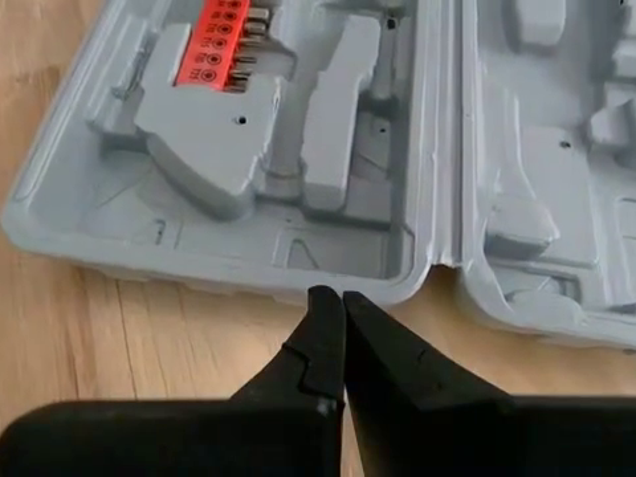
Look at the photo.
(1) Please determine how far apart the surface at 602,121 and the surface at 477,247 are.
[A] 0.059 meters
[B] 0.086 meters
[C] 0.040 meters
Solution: B
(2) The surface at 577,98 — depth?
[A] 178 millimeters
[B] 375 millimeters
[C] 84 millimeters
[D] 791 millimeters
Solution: A
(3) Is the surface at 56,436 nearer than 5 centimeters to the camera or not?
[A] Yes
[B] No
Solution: A
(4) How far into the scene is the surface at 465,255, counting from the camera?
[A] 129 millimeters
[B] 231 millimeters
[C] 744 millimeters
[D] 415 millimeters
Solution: A
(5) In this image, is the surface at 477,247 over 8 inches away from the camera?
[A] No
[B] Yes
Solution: A
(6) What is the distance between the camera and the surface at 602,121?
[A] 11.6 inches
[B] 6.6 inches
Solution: B
